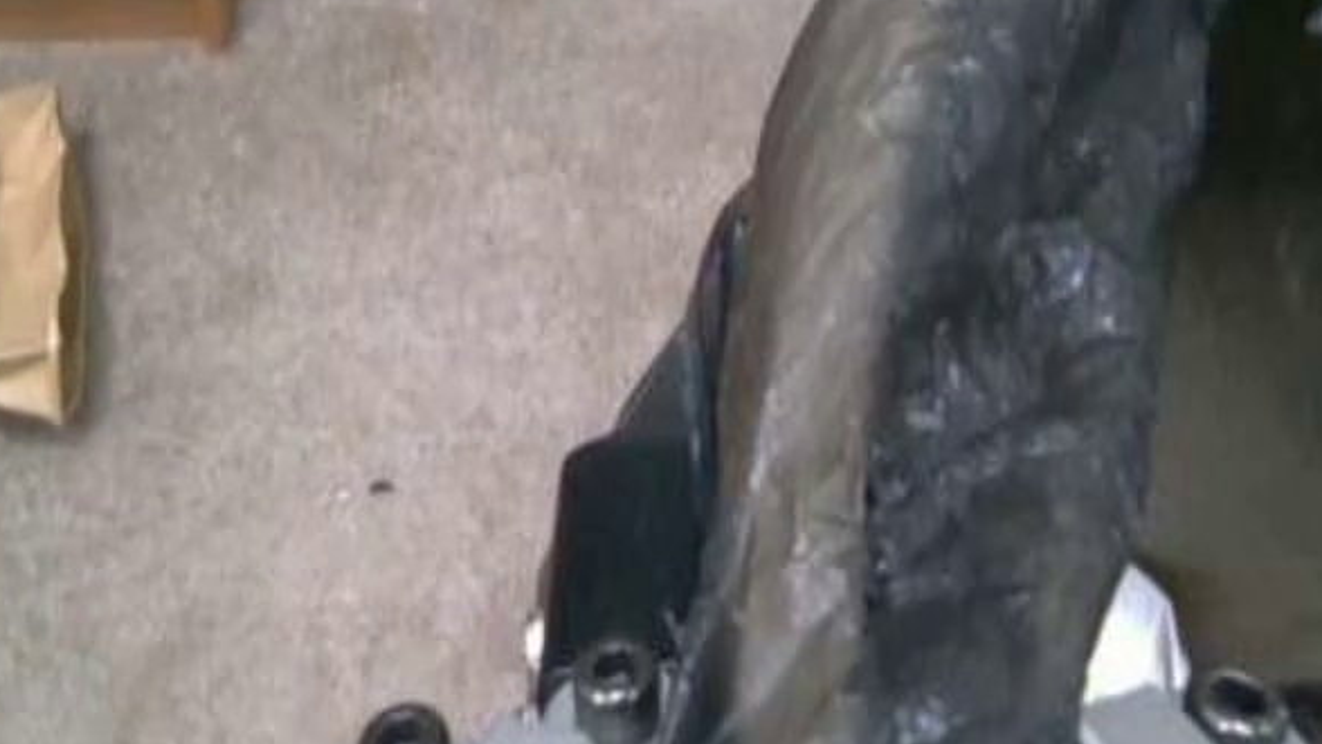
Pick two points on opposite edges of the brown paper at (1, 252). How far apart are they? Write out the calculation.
Real size ~ 19.0 cm
Edge pixels: (1, 93), (1, 410)
Size in the image = 410 - 93 = 317 px
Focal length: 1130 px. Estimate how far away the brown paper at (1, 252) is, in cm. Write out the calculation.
Depth = focal length * real size / size in the image = 1130 * 19.0 / 317 = 67.7 cm
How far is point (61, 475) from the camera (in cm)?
64.7
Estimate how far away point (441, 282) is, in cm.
75.6
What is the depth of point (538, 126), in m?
0.86
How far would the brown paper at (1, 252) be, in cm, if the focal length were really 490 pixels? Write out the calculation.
Depth = focal length * real size / size in the image = 490 * 19.0 / 317 = 29.4 cm
